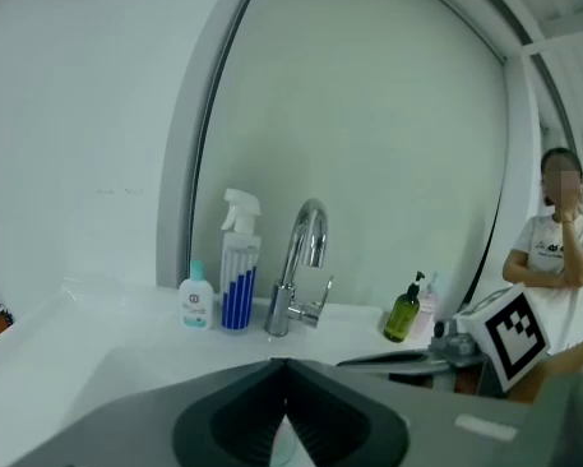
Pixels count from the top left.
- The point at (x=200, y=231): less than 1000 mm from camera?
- yes
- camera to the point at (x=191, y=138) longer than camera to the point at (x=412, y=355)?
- yes
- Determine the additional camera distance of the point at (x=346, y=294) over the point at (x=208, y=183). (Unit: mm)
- 135 mm
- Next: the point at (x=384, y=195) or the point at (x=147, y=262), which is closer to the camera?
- the point at (x=147, y=262)
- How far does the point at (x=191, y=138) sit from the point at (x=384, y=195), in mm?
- 599 mm
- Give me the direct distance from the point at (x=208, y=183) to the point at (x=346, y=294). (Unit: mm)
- 564 mm
